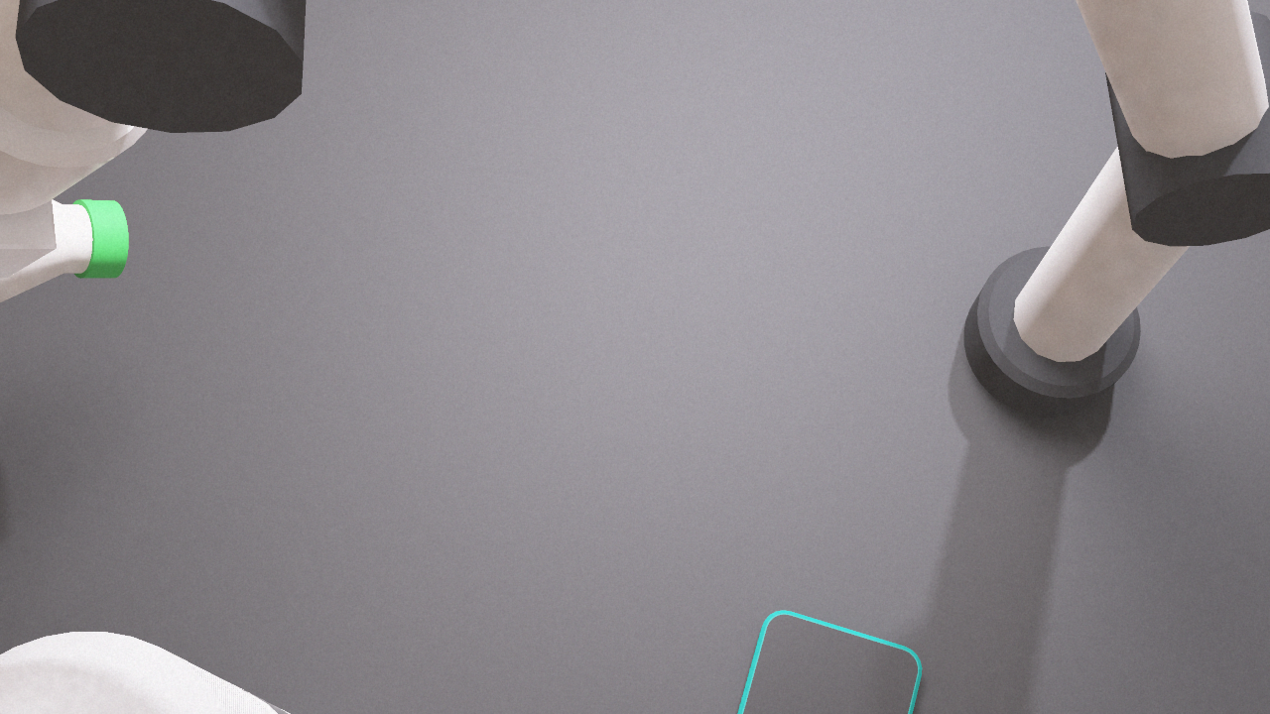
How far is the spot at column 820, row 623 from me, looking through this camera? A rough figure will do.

606 mm.

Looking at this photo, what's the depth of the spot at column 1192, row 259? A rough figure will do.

672 mm.

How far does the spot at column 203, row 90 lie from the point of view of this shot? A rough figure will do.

292 mm.

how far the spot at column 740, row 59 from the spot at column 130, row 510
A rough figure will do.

350 mm.

